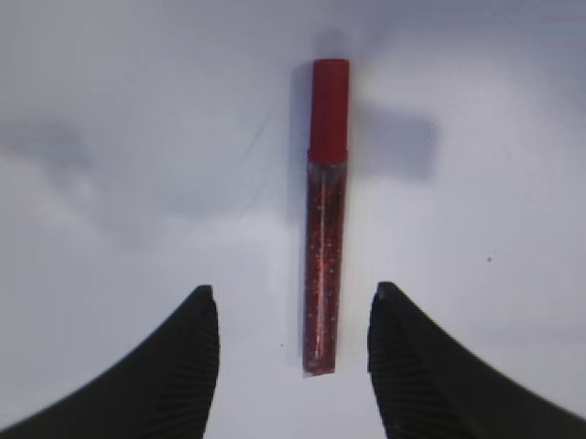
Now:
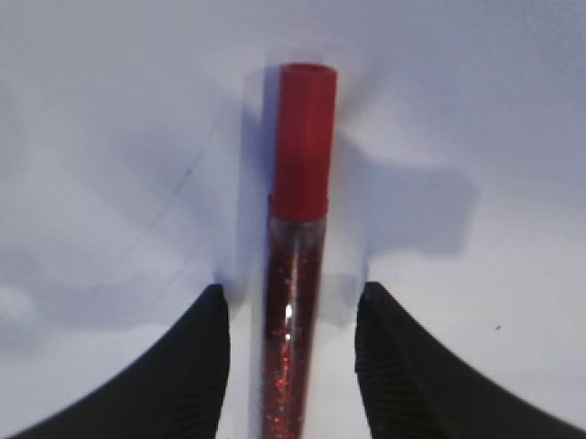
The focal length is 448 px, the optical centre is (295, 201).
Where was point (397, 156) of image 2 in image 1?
[395, 120]
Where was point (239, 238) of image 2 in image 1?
[289, 181]
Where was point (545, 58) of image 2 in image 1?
[494, 48]
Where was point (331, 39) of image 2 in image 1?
[345, 42]
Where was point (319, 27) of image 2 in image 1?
[337, 35]
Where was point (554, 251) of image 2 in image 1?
[522, 192]
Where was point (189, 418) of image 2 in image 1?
on the gripper
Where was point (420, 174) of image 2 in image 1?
[413, 133]
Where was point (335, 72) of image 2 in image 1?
[348, 61]
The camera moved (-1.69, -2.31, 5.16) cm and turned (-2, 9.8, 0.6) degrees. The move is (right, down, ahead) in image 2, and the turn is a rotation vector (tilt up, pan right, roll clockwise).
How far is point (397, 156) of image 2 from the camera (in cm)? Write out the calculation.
Same point in image 1: (395, 120)
Lens distortion: small
Corrected for the turn = (395, 120) rotated by (2, -9.8, -0.6) degrees = (316, 105)
Disparity in x = 316 − 397 = -81 px
Pixels from centre = 316 − 295 = 21 px
Depth = (focal length × move right − pixels from centre × move ahead) / disparity = (448 × (-1.69) − 21 × 5.16) / (-81) = (-757.12 − 108.36) / (-81) = -865.48 / (-81) = 10.7 cm
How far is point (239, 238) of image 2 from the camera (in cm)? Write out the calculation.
Same point in image 1: (289, 181)
Lens distortion: small
Corrected for the turn = (289, 181) rotated by (2, -9.8, -0.6) degrees = (211, 165)
Disparity in y = 165 − 238 = -73 px
Pixels from centre = 165 − 201 = -36 px
Depth = (focal length × move down − pixels from centre × move ahead) / disparity = (448 × (-2.31) − (-36) × 5.16) / (-73) = (-1034.88 − (-185.76)) / (-73) = -849.12 / (-73) = 11.6 cm
